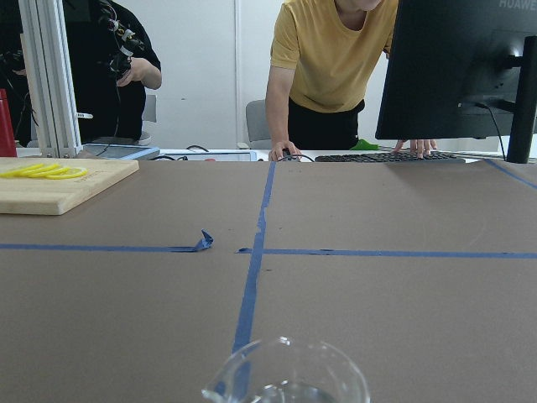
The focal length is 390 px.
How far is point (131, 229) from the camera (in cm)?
41.7
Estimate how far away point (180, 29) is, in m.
2.435
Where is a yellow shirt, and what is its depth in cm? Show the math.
Position in the image: (332, 58)
Endpoints: (271, 56), (379, 56)
Span in pixels = 379 - 271 = 108 px
Real span ≈ 41.4 cm
Depth = focal length · real span / span in pixels = 390 · 41.4 / 108 = 149.5 cm
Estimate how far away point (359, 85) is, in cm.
155.8
